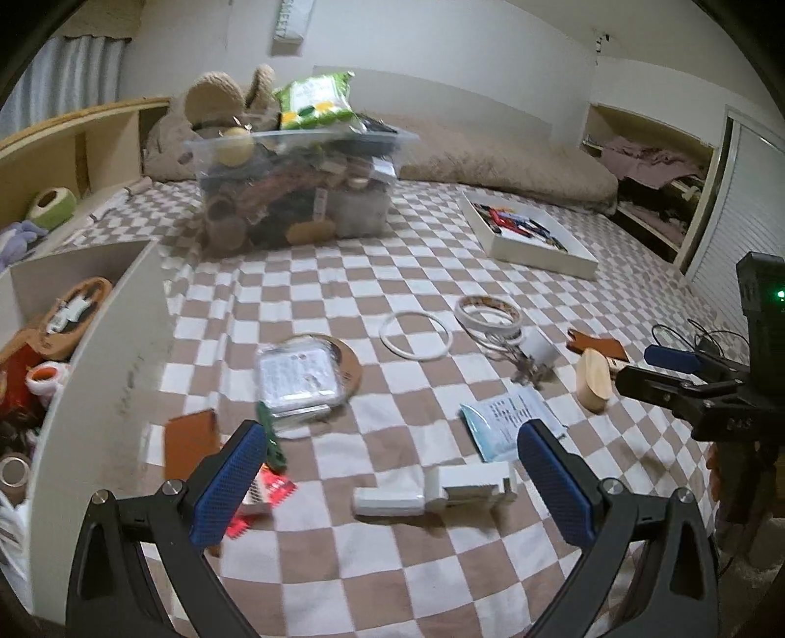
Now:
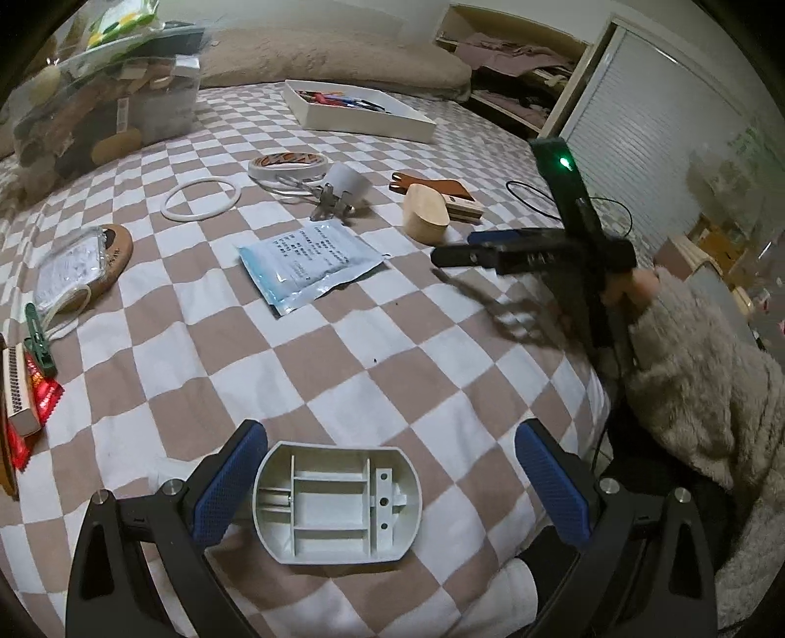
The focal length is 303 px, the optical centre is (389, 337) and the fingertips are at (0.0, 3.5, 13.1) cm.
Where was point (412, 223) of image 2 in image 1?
[584, 392]
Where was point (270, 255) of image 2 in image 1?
[487, 418]
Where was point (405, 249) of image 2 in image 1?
[577, 416]
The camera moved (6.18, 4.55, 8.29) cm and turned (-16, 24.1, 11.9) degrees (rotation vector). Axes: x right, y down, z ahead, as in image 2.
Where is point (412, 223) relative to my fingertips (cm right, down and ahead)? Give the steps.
In image 1: (584, 392)
Lens distortion: too large to triangulate
Depth by eye ≈ 26.5 cm
Right of the camera ≈ 2.1 cm
Down from the camera ≈ -10.6 cm
From the fingertips = (right, down, depth) − fingertips = (2.1, -10.6, 26.5) − (0.0, 3.5, 13.1) = (2.1, -14.1, 13.4) cm
Between the fingers? no
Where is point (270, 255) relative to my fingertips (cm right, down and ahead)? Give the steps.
In image 1: (487, 418)
Lens distortion: too large to triangulate
Depth by eye ≈ 19.0 cm
Right of the camera ≈ -8.2 cm
Down from the camera ≈ -5.6 cm
From the fingertips = (right, down, depth) − fingertips = (-8.2, -5.6, 19.0) − (0.0, 3.5, 13.1) = (-8.2, -9.1, 5.9) cm
Between the fingers? no
